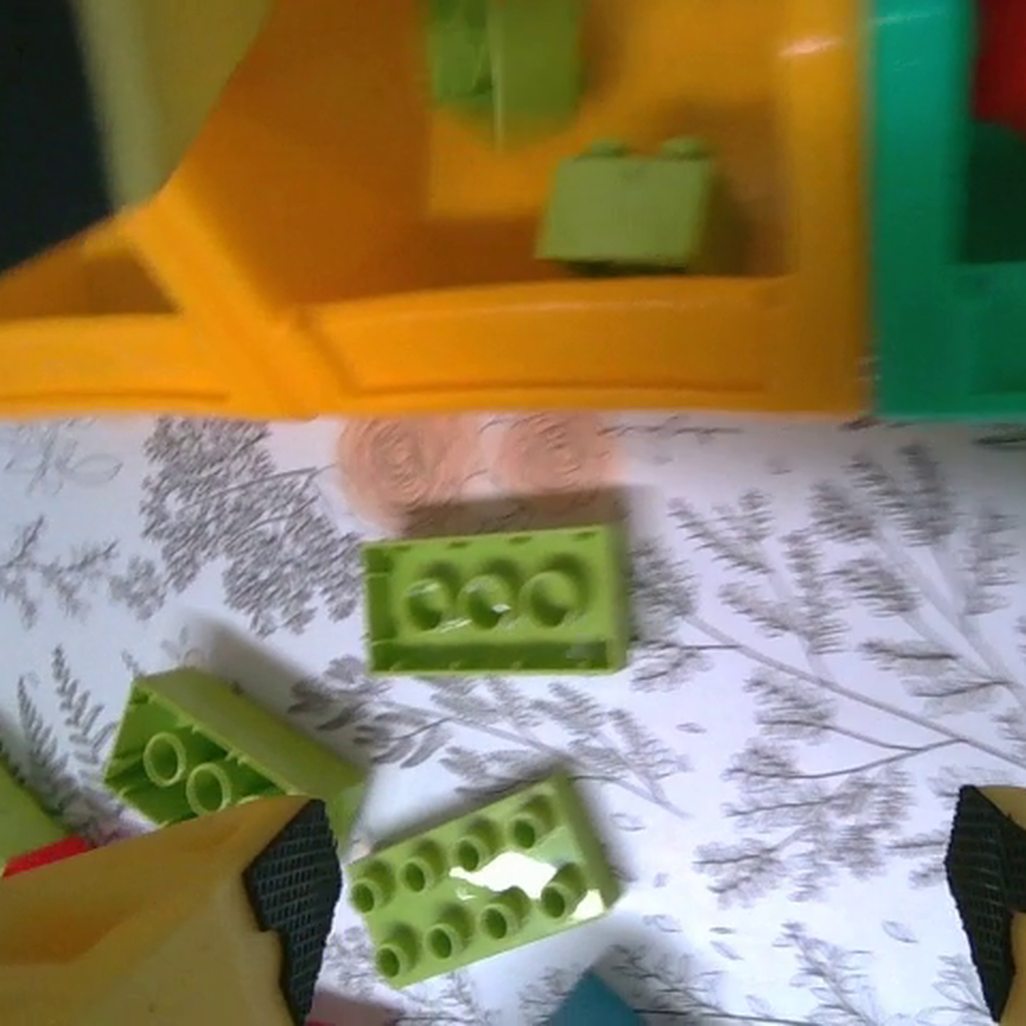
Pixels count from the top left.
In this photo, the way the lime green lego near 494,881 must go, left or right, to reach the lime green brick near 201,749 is left.
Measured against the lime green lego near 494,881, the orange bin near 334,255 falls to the left in the image.
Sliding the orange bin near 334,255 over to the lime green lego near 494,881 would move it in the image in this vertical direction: down.
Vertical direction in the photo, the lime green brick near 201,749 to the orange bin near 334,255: up.
